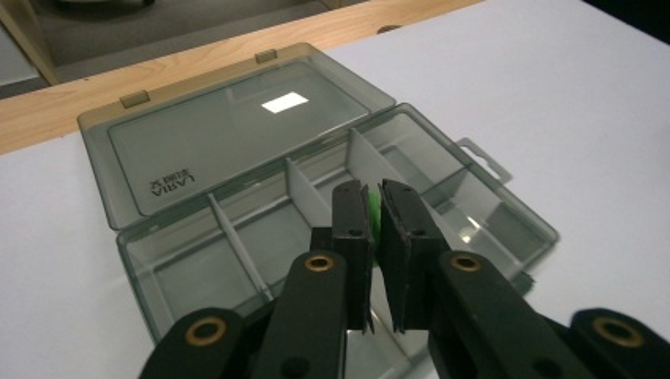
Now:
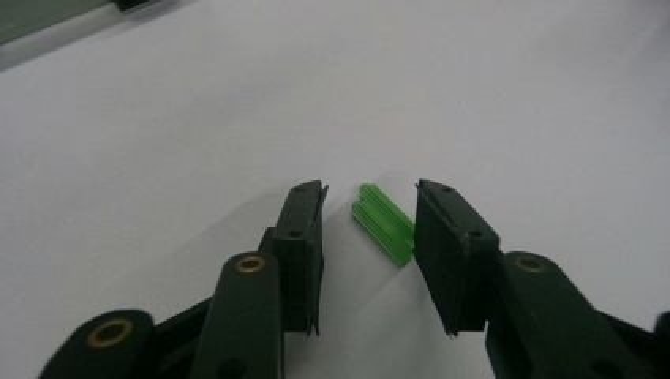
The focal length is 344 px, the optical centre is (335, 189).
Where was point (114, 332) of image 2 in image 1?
on the gripper
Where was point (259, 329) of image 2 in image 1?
on the gripper
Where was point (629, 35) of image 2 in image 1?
out of view
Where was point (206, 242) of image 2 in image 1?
out of view
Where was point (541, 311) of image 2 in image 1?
on the gripper
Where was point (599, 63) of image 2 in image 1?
out of view
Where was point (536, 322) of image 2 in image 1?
on the gripper
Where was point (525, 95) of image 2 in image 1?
out of view
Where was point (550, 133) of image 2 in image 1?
out of view
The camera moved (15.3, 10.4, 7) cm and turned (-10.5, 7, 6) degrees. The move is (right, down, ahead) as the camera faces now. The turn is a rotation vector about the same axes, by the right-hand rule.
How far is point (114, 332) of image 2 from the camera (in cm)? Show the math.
In image 1: it moves with the camera, so can't triangulate
Estimated depth ~ 5.5 cm
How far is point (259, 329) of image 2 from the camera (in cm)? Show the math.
In image 1: it moves with the camera, so can't triangulate
Estimated depth ~ 5.3 cm
